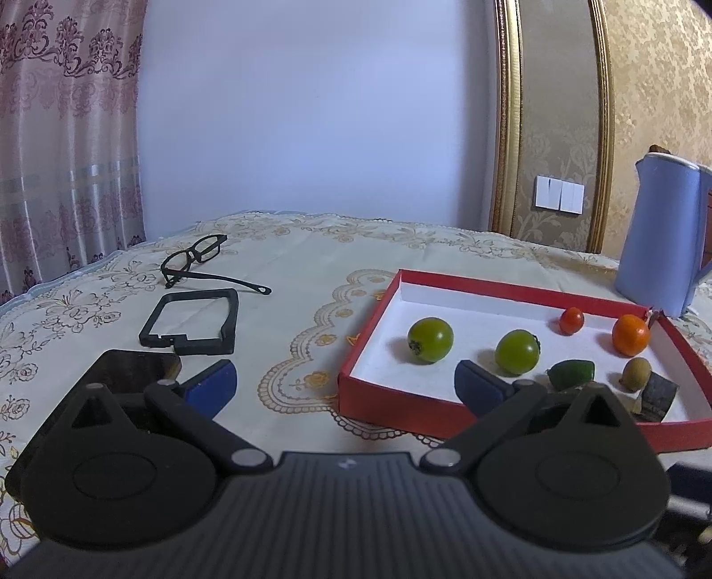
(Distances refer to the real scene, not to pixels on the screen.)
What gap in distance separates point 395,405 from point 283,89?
99.6 centimetres

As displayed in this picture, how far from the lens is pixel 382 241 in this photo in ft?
1.81

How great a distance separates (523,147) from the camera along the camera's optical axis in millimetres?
774

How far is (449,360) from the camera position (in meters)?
0.25

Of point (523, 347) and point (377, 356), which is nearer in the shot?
point (523, 347)

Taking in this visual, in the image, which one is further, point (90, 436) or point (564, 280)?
point (564, 280)

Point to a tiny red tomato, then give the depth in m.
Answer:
(572, 321), 0.267 m

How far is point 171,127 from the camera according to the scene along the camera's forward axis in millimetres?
959

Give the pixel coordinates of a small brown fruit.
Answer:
(637, 374)

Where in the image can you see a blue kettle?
(659, 241)

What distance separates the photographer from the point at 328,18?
782 mm

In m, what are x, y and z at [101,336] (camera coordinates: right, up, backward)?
(-0.237, -0.053, -0.253)

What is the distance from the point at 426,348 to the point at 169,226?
1.15 metres

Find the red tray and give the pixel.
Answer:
(370, 383)

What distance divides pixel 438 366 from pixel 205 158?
3.423ft

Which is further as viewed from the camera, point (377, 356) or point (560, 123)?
point (560, 123)

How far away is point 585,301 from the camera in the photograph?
0.934 ft

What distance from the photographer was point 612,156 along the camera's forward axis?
28.11 inches

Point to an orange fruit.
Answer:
[630,335]

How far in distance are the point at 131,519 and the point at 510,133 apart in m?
0.97

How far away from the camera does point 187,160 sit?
3.279 ft

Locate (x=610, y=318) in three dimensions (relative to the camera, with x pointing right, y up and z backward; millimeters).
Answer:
(288, -40, -275)

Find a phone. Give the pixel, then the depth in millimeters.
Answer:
[129,370], 206 millimeters
